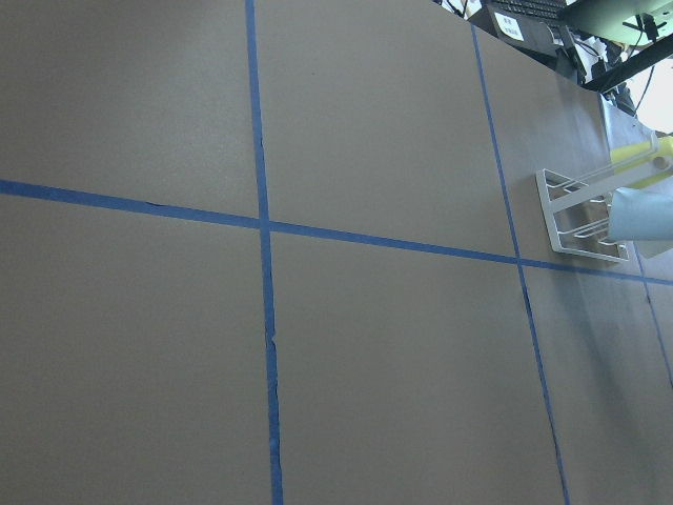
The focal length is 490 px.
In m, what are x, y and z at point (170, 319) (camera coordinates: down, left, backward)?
(0.048, 0.125, -0.366)

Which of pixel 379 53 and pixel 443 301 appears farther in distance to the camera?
pixel 379 53

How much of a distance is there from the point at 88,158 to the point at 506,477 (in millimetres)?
515

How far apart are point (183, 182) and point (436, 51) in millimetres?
461

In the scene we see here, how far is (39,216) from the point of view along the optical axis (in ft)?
1.092

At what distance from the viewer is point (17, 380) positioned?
0.300 metres

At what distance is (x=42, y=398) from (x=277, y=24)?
16.43 inches

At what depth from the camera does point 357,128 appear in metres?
0.550

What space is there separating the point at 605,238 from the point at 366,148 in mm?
527

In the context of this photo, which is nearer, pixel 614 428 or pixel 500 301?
pixel 500 301

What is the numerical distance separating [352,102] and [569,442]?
0.504 m

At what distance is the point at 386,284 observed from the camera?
50.9 cm

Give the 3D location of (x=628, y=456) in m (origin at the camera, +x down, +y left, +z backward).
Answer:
(0.289, -0.420, -0.701)

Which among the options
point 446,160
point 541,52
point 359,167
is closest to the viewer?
point 359,167

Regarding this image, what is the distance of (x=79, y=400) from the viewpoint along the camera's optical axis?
1.037 ft

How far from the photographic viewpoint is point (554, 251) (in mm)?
738

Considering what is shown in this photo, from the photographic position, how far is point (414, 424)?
1.571ft

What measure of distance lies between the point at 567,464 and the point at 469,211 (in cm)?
33.9

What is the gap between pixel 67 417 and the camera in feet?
1.017

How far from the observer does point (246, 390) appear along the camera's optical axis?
38.6cm

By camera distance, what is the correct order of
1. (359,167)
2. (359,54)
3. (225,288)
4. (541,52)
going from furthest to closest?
(541,52)
(359,54)
(359,167)
(225,288)

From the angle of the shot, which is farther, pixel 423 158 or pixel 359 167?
pixel 423 158

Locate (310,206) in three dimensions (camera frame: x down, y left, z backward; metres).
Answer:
(-0.048, 0.026, -0.479)
